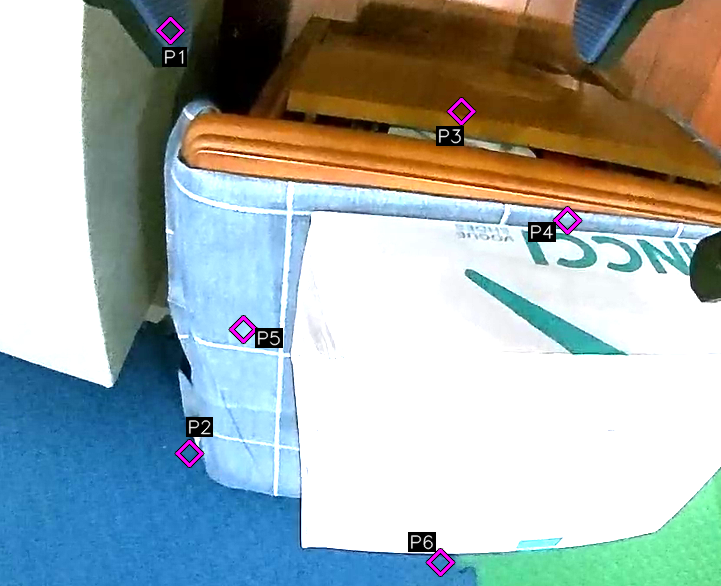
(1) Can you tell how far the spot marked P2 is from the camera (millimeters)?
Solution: 596
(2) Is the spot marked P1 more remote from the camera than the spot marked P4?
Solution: no
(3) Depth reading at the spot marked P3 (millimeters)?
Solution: 393
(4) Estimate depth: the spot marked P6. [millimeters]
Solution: 566
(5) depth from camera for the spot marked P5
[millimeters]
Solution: 381
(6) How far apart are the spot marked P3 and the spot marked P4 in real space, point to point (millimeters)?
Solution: 137
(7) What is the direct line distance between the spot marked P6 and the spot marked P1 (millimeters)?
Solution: 613
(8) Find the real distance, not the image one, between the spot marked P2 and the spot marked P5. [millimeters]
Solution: 297
